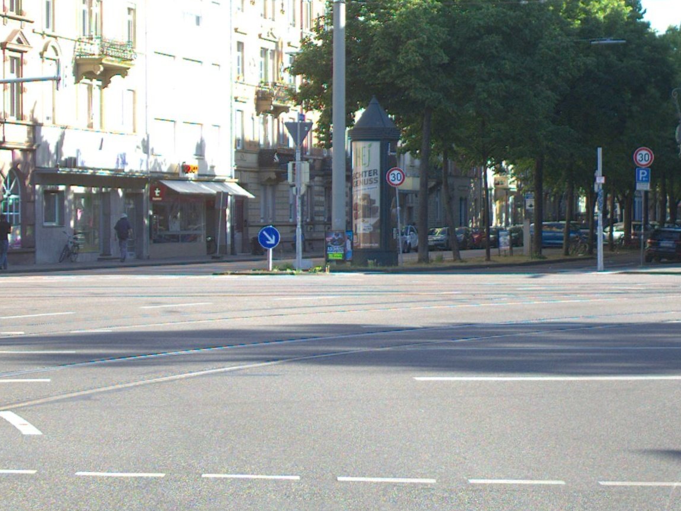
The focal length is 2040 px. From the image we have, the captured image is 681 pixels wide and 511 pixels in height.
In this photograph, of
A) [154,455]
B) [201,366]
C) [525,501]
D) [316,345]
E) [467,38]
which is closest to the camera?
[525,501]

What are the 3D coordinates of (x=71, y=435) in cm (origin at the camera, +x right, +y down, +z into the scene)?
(-167, 111, 1260)

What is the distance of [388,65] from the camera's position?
6810 cm

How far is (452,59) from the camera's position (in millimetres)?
66818

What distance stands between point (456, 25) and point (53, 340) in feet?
150

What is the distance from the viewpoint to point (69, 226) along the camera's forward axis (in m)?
78.0

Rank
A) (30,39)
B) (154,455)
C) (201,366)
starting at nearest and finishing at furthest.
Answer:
(154,455), (201,366), (30,39)

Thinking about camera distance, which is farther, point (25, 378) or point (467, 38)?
point (467, 38)

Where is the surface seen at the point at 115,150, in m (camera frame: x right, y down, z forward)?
(-8.81, -4.07, 79.70)

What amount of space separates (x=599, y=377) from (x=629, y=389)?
1094 mm

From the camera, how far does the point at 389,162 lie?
65015 mm

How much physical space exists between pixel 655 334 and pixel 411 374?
19.2 ft

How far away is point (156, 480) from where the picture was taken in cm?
1073

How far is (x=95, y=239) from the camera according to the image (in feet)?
261

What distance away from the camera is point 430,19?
6633 cm

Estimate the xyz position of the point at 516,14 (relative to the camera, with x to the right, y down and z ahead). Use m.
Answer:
(5.90, -8.02, 68.29)

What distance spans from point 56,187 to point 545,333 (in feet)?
183

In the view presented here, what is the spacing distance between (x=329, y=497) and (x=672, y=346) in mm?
10917

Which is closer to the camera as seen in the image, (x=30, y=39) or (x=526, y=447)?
(x=526, y=447)

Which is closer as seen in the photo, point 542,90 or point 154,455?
point 154,455

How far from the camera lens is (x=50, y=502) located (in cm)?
993

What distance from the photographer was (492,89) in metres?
68.2

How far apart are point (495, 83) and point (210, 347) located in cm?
4866
